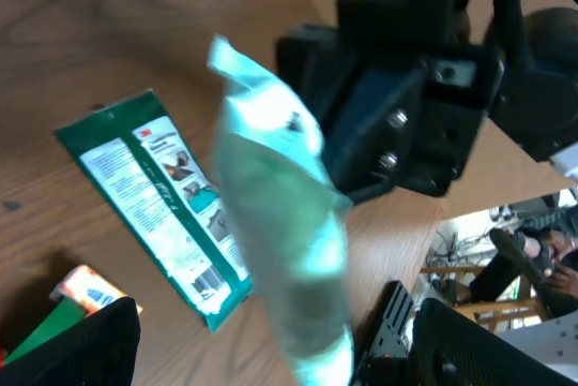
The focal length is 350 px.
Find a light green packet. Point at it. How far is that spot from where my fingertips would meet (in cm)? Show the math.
Where the fingertips would meet: pixel (271, 316), depth ≈ 9.5 cm
Light green packet: pixel (125, 145), depth ≈ 43.2 cm
Forward = object depth - fingertip depth = 43.2 - 9.5 = 33.7 cm
Right of the fingertips ≈ -18.4 cm
Down from the fingertips ≈ -9.3 cm
Total distance = √(forward² + right² + down²) = √(33.7² + (-18.4)² + (-9.3)²) = 39.5 cm
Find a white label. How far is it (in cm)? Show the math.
Location: (111, 164)
Opposite edges: (99, 147), (219, 306)
Apparent size = √((219 - 99)² + (306 - 147)²) = 199 px
Physical size ≈ 24.3 cm
Distance from the camera = focal length × physical size / apparent size = 350 × 24.3 / 199 = 42.7 cm
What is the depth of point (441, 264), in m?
2.739
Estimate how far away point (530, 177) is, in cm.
82.6
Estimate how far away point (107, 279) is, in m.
0.379
